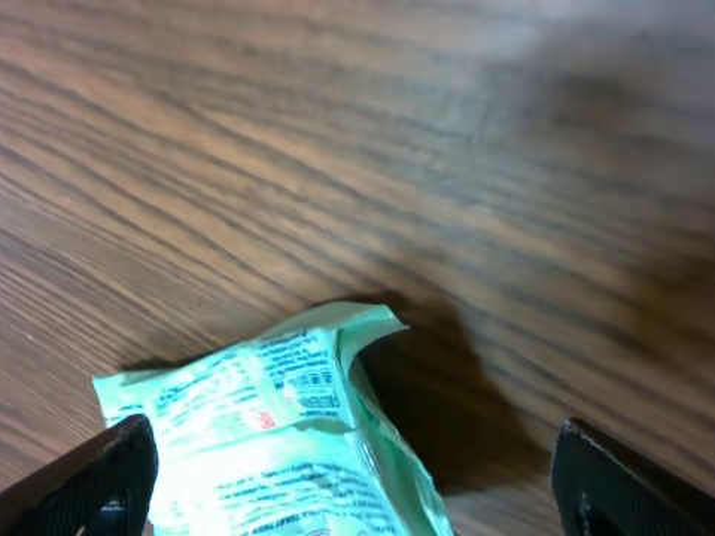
Compute the norm of the vector from the packet near (274, 434) to the point at (99, 405).
around 0.107 m
Checking: how far is the packet near (274, 434) from my camera right now?
around 0.129 m
The point at (0, 447) is further than the point at (583, 90) by how much?
around 0.136 m
Would the point at (107, 43) be farther from the viewpoint than the point at (629, 453)?
yes
The point at (377, 453) or the point at (99, 405): which one is farther away from the camera?
the point at (99, 405)
The point at (432, 387) — depth?
around 0.134 m
